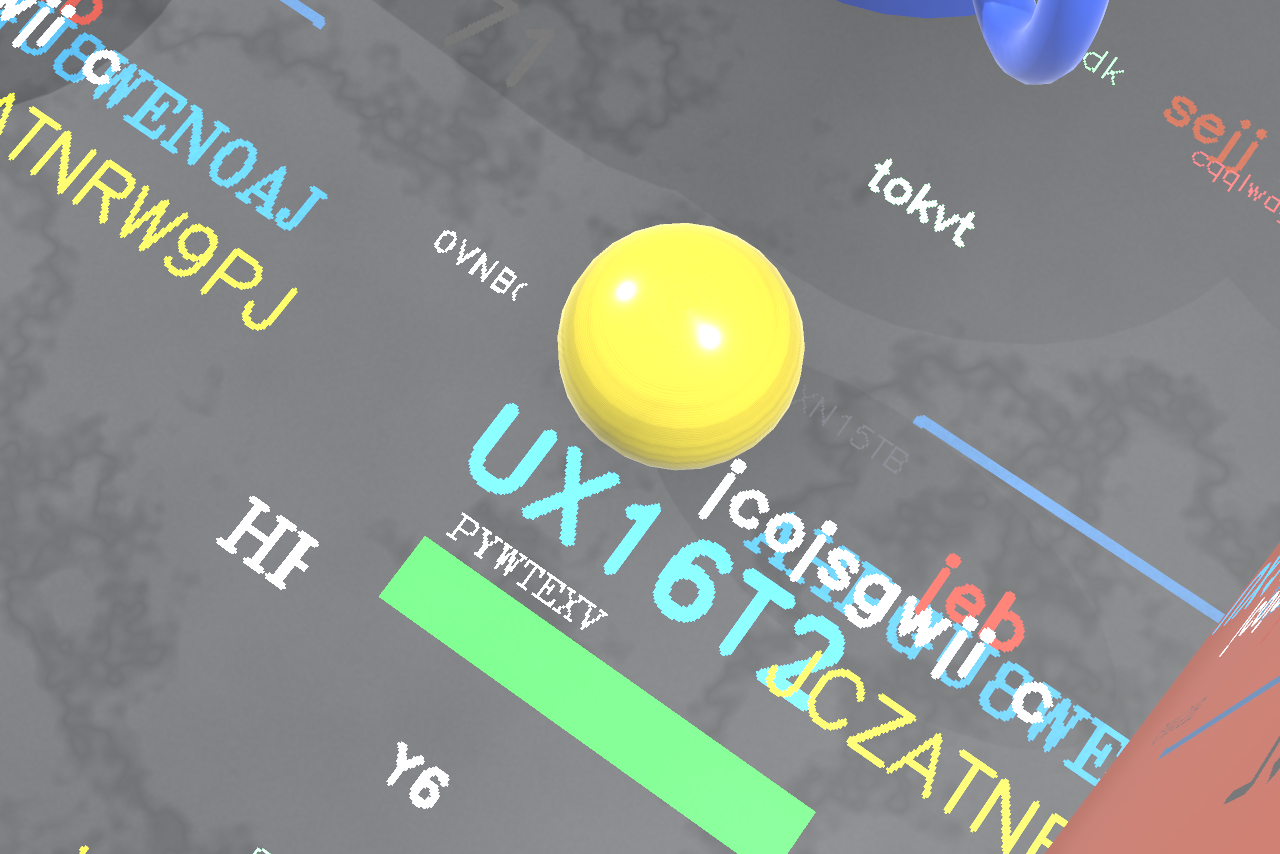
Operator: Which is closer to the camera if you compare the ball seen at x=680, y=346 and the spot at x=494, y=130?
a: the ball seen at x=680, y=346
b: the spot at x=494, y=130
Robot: a
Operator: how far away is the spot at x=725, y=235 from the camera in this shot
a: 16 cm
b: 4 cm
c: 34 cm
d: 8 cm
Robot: c
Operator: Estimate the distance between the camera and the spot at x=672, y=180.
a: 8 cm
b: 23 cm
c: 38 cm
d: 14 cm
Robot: c
